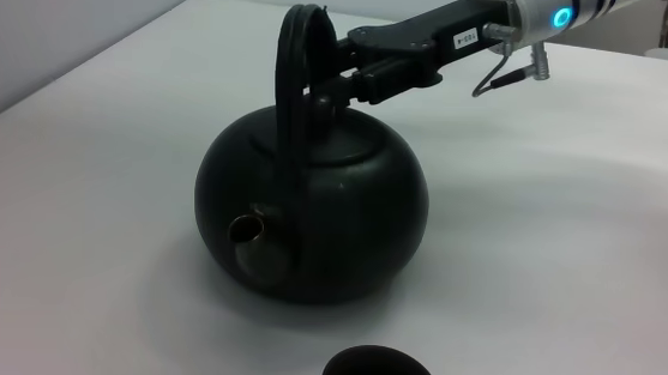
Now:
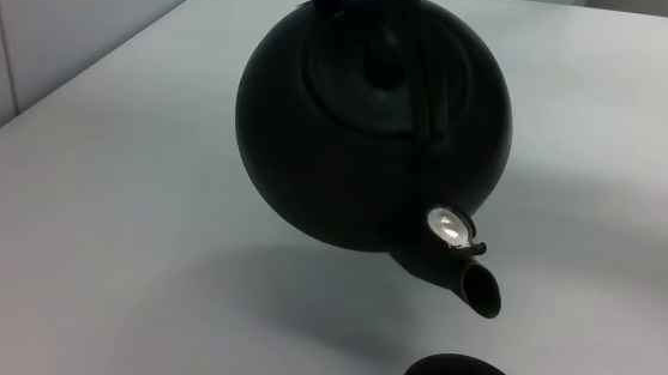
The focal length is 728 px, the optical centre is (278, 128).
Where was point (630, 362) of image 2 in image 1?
[542, 361]
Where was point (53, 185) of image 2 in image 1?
[8, 192]
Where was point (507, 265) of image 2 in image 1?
[436, 273]
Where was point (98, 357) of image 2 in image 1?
[44, 352]
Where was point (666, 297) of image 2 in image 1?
[579, 304]
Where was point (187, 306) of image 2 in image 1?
[132, 306]
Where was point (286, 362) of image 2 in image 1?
[223, 358]
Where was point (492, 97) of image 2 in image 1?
moved
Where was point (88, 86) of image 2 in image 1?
[47, 101]
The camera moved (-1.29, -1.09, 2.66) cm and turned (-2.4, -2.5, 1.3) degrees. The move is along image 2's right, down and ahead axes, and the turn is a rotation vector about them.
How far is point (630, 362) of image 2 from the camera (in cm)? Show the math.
In image 1: (542, 361)
Lens distortion: small
Without the rotation = (542, 361) rotated by (2.4, 2.5, -1.3) degrees = (580, 325)
Parallax in x = 580 − 630 = -50 px
Pixels from centre = 580 − 278 = 302 px
Depth = (focal length × move right − pixels from centre × move ahead) / parallax = (728 × (-1.29) − 302 × 2.66) / (-50) = (-939.12 − 803.32) / (-50) = -1742.44 / (-50) = 34.8 cm
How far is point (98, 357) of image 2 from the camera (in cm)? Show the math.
In image 1: (44, 352)
Lens distortion: small
Without the rotation = (44, 352) rotated by (2.4, 2.5, -1.3) degrees = (86, 321)
Parallax in y = 321 − 357 = -36 px
Pixels from centre = 321 − 128 = 193 px
Depth = (focal length × move down − pixels from centre × move ahead) / parallax = (728 × (-1.09) − 193 × 2.66) / (-36) = (-793.52 − 513.38) / (-36) = -1306.9 / (-36) = 36.3 cm
